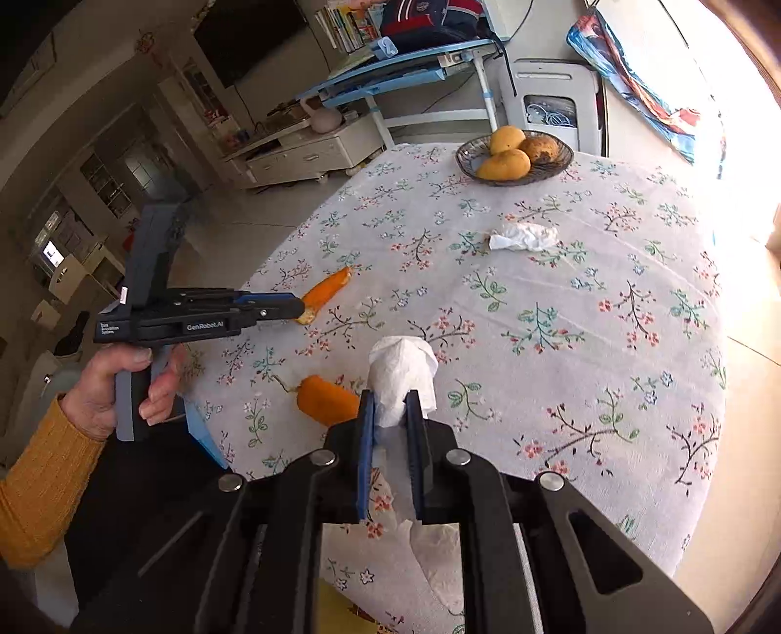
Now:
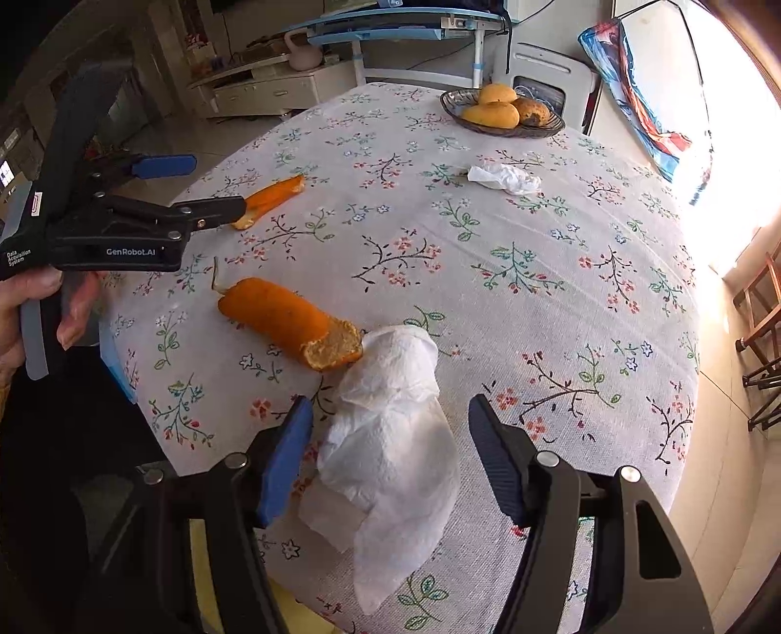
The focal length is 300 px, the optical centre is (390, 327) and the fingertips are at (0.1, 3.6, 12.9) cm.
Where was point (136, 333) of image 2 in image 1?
[226, 417]
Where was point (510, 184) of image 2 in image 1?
[529, 243]
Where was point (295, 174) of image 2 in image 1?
[341, 265]
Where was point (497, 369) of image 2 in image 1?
[525, 425]
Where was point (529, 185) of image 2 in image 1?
[546, 240]
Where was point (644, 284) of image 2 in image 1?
[663, 311]
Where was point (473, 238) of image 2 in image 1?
[501, 306]
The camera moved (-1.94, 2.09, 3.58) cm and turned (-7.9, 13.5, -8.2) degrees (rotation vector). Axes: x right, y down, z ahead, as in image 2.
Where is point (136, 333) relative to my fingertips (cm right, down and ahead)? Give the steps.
Match in image 1: (226, 417)
Lens distortion: too large to triangulate
Estimated depth ≈ 16.1 cm
Right of the camera ≈ -18.6 cm
Down from the camera ≈ 0.4 cm
From the fingertips = (right, down, depth) - fingertips = (-18.6, 0.4, 16.1) - (0.1, 3.6, 12.9) = (-18.7, -3.2, 3.2) cm
Between the fingers? no
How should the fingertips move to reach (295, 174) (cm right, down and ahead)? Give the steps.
Match in image 1: (341, 265)
Lens distortion: too large to triangulate
Estimated depth ≈ 23.5 cm
Right of the camera ≈ -8.6 cm
Down from the camera ≈ -13.8 cm
From the fingertips = (right, down, depth) - fingertips = (-8.6, -13.8, 23.5) - (0.1, 3.6, 12.9) = (-8.7, -17.4, 10.6) cm
Between the fingers? no
